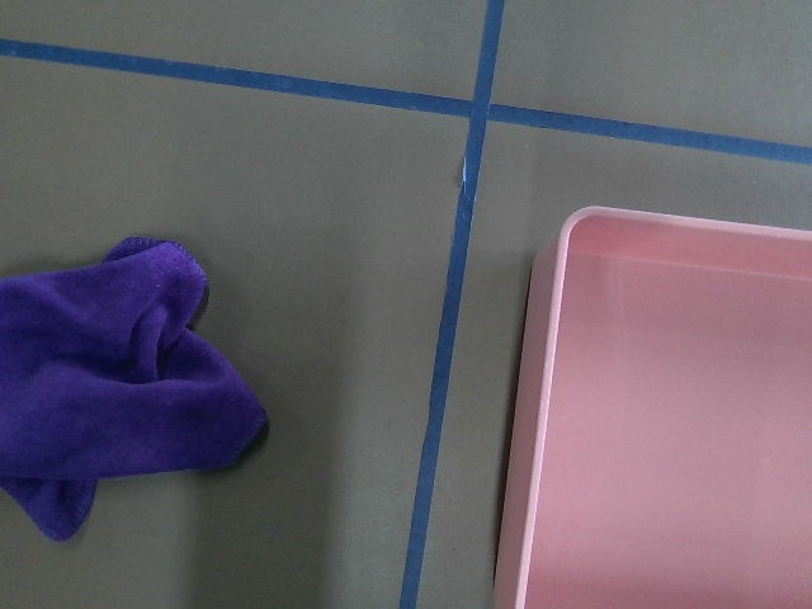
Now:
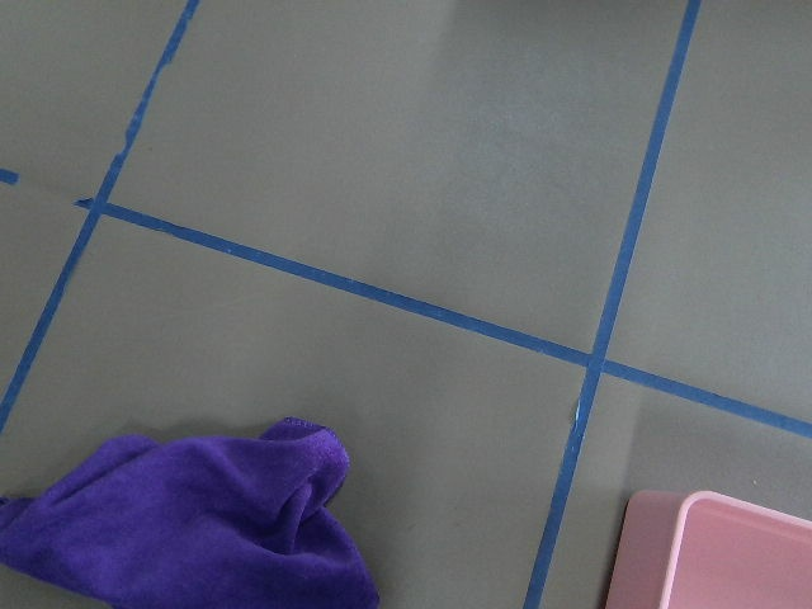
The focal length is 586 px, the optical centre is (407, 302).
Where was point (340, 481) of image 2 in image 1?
[200, 298]
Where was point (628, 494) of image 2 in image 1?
[532, 254]
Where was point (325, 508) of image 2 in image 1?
[190, 330]
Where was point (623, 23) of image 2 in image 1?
out of view
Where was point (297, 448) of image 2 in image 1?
[131, 266]
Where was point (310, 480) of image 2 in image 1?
[160, 301]
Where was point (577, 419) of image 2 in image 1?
[465, 180]
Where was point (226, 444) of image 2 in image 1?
[55, 278]
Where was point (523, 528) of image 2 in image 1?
[418, 313]
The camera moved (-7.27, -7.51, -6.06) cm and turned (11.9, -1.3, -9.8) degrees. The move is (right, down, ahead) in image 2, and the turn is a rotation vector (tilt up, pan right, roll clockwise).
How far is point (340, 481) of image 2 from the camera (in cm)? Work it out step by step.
In image 1: (200, 298)
Lens distortion: small
With the camera's turn undone = (200, 298) rotated by (-11.9, 1.3, 9.8) degrees = (205, 386)
Disparity in x = 205 - 340 = -135 px
Pixels from centre = 205 - 407 = -202 px
Depth = (focal length · move right - pixels from centre · move ahead) / disparity = (586 · (-7.27) - (-202) · (-6.06)) / (-135) = (-4260.22 - 1224.12) / (-135) = -5484.34 / (-135) = 40.6 cm
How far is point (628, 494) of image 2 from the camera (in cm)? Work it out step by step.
In image 1: (532, 254)
Lens distortion: small
With the camera's turn undone = (532, 254) rotated by (-11.9, 1.3, 9.8) degrees = (543, 399)
Disparity in y = 399 - 494 = -95 px
Pixels from centre = 399 - 302 = 97 px
Depth = (focal length · move down - pixels from centre · move ahead) / disparity = (586 · (-7.51) - 97 · (-6.06)) / (-95) = (-4400.86 - (-587.82)) / (-95) = -3813.04 / (-95) = 40.1 cm
